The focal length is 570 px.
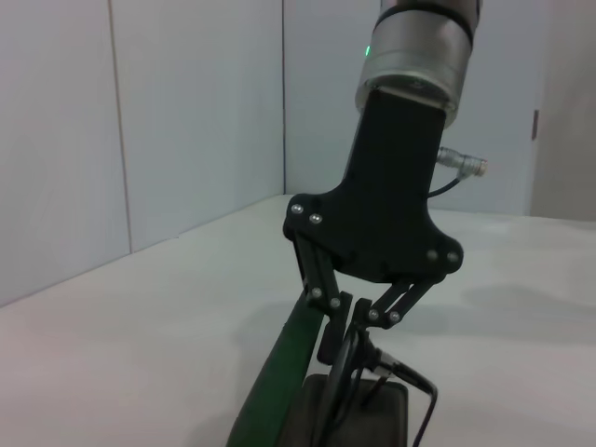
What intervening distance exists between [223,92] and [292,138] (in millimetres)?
205

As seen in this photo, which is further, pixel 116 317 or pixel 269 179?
pixel 269 179

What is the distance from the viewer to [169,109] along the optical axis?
0.674 metres

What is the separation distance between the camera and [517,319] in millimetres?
487

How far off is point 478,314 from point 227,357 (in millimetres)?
224

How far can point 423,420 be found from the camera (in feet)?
1.142

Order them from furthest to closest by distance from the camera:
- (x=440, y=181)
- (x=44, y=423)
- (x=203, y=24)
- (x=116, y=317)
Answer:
1. (x=440, y=181)
2. (x=203, y=24)
3. (x=116, y=317)
4. (x=44, y=423)

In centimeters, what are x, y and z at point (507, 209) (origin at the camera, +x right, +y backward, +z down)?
(31.8, -84.5, -2.5)

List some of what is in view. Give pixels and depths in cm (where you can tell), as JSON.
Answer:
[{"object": "wall panel", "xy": [140, 140], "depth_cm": 63.8}, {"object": "black glasses", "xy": [410, 378]}, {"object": "upright lid", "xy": [285, 372], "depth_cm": 25.4}]

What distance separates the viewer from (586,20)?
83.0 centimetres

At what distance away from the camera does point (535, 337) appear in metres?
0.453

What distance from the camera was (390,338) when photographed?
0.453 metres

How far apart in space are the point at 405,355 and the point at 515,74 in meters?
0.527

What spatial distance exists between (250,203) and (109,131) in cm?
33.0

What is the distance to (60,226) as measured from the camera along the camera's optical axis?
55.4 centimetres

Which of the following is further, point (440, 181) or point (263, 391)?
point (440, 181)

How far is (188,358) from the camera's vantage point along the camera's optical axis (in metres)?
0.423

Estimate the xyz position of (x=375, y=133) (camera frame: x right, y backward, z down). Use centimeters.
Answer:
(4.2, -28.4, -4.6)
